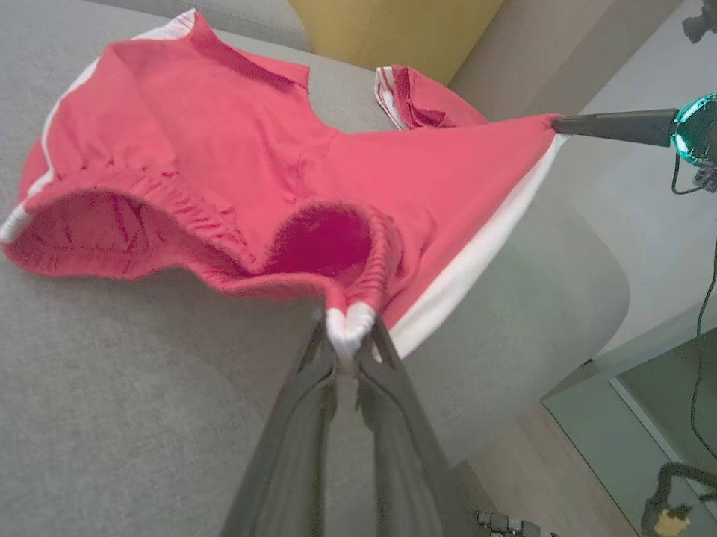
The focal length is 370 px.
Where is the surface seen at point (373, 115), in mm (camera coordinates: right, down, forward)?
(16, -176, 431)

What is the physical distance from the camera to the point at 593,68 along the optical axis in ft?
2.434

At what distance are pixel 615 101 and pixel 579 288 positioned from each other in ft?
1.913

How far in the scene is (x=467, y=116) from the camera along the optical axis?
17.62 inches

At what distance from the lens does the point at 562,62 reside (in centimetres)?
70.8

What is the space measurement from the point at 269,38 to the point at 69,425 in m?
0.656

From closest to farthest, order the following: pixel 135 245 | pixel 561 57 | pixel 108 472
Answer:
pixel 108 472, pixel 135 245, pixel 561 57

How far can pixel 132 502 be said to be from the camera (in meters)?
0.138

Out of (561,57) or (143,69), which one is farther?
(561,57)

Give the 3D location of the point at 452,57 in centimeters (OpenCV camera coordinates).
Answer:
(19.1, -42.7, 75.8)

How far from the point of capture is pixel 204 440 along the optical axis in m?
0.162

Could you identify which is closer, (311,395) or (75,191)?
(311,395)

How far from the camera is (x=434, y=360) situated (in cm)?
26.2

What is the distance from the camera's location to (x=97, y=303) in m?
0.167

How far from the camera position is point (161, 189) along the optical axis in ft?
0.506

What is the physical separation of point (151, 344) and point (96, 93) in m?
0.145

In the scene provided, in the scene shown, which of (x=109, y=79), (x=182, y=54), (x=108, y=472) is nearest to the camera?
(x=108, y=472)

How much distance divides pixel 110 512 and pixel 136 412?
0.128ft

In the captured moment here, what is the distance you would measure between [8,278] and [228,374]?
0.352 feet

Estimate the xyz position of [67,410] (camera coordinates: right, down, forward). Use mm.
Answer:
(-120, 58, 140)

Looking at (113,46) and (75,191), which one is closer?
(75,191)

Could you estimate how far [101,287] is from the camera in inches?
6.74

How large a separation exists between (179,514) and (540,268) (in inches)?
16.05
